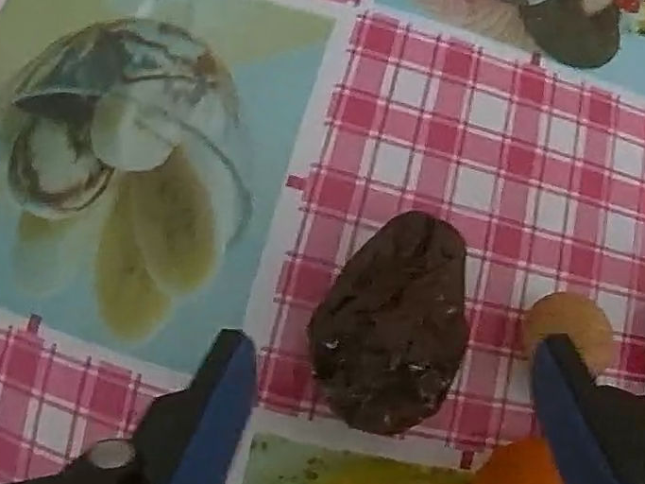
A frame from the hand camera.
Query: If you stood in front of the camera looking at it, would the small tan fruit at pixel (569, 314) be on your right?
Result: no
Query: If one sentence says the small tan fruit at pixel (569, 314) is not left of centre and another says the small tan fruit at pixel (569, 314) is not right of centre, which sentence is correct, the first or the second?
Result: the first
